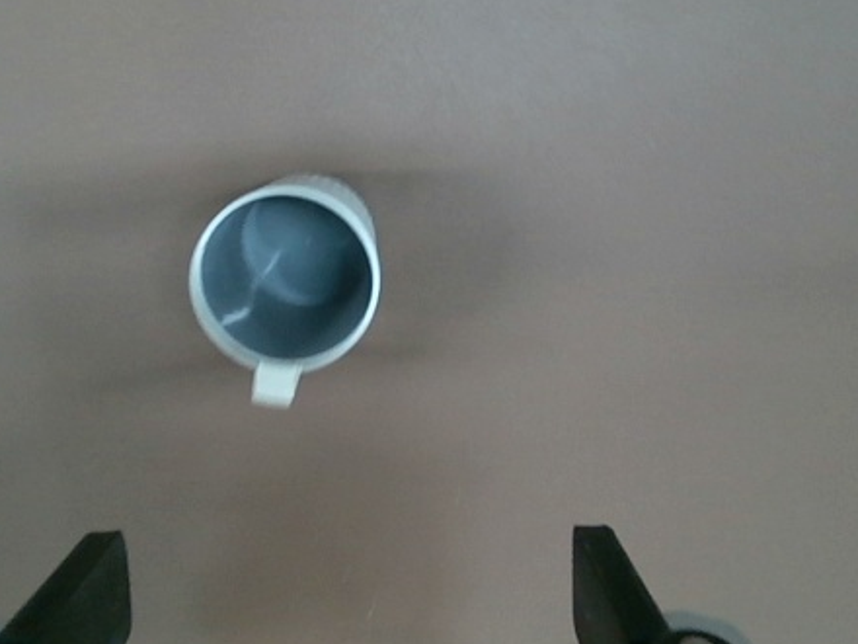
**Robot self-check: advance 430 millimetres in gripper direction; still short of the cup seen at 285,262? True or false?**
false

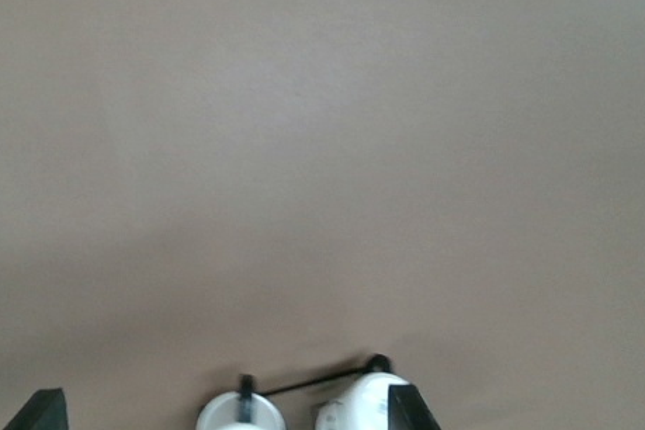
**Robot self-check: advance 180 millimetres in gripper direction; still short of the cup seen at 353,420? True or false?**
true

